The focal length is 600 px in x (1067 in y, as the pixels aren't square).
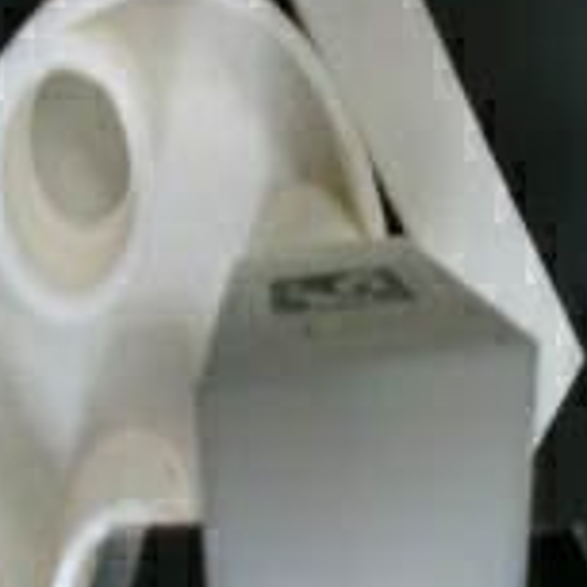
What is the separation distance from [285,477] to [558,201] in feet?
0.437

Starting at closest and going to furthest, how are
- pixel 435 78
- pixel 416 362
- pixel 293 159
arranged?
pixel 416 362, pixel 435 78, pixel 293 159

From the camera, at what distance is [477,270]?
143 mm

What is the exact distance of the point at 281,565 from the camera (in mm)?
74

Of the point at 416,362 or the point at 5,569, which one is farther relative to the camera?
the point at 5,569

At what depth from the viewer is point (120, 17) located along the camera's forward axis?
0.434ft

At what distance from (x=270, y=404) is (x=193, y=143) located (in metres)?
0.083

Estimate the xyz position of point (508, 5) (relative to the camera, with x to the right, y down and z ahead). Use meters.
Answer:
(0.058, -0.044, 0.161)

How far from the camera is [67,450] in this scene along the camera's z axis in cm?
15.7

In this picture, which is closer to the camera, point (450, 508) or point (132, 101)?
point (450, 508)

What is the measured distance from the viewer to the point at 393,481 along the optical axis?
0.241 ft

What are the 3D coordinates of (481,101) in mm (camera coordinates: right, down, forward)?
(52, -30, 165)

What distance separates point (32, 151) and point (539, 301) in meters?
0.122

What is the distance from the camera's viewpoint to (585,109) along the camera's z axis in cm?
17.2

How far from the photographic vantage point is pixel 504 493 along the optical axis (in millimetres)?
75

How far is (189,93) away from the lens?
0.143 meters

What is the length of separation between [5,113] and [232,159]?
0.050 m

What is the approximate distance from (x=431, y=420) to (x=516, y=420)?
0.034ft

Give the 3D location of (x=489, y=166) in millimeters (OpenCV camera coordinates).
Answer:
(45, -16, 138)

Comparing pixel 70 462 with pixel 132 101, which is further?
pixel 70 462

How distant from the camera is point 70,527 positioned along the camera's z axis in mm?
154

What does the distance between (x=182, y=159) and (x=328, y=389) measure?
8.5 centimetres

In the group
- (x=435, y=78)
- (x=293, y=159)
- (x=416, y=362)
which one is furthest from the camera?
(x=293, y=159)
